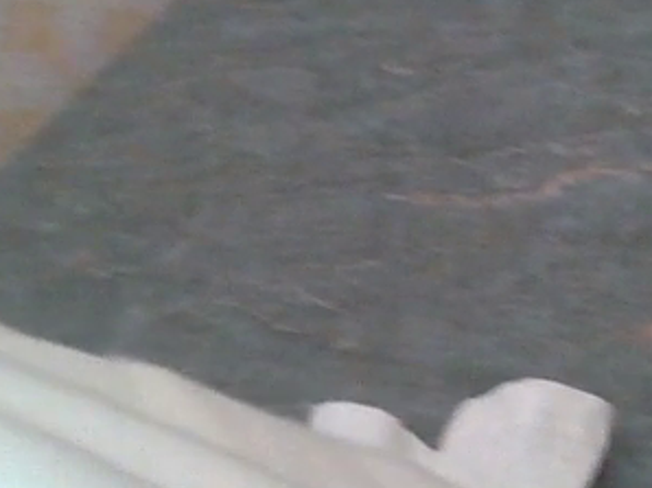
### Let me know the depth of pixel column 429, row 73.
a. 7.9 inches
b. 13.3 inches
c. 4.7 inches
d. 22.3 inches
d. 22.3 inches

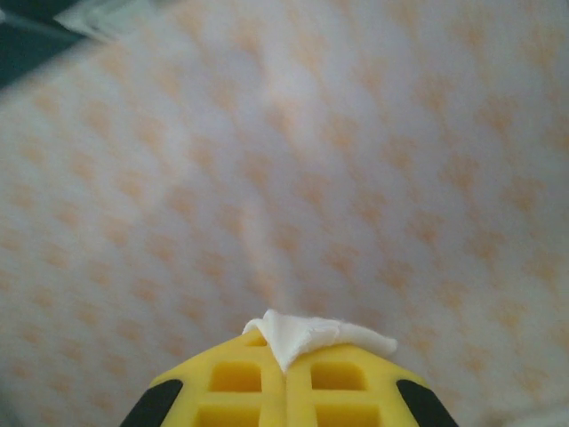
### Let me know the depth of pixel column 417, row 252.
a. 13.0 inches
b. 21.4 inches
b. 21.4 inches

